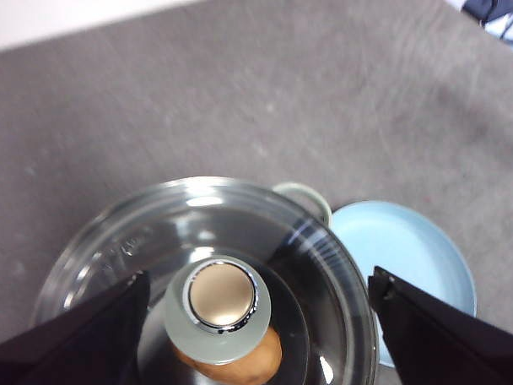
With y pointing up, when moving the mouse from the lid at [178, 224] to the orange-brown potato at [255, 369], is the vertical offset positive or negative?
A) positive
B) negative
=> B)
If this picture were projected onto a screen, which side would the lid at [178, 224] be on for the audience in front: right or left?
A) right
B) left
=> B)
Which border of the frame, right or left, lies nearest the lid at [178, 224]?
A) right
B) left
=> B)
